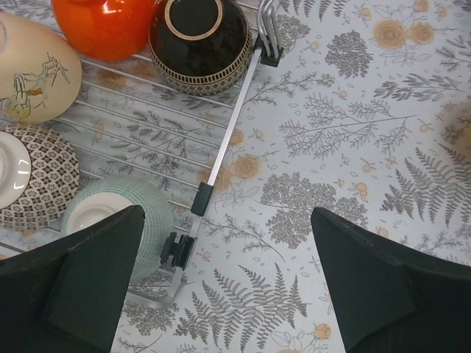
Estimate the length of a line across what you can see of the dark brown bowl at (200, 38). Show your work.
True size ~ 10.1 cm
Edges: (150, 47), (252, 47)
Size in the image = 252 - 150 = 102 px
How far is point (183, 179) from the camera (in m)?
0.350
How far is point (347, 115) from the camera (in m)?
0.355
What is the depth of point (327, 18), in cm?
36.6
